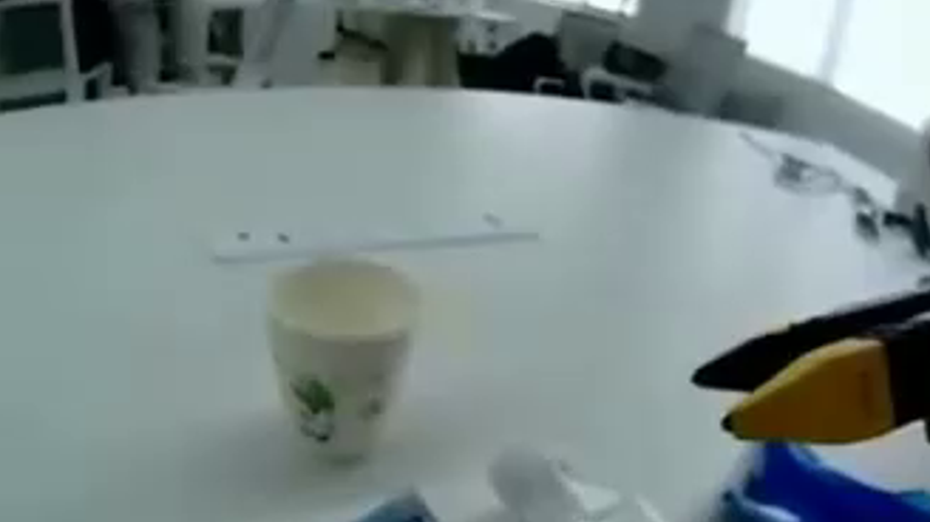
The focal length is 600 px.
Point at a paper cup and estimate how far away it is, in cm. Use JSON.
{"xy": [344, 356], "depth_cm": 24.6}
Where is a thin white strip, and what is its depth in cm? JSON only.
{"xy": [370, 236], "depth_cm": 50.1}
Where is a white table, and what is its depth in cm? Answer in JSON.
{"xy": [18, 370], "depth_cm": 30.9}
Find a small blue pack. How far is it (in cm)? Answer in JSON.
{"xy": [840, 517], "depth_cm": 24.5}
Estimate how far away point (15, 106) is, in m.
1.80
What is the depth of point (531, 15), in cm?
356.3
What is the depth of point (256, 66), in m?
1.76
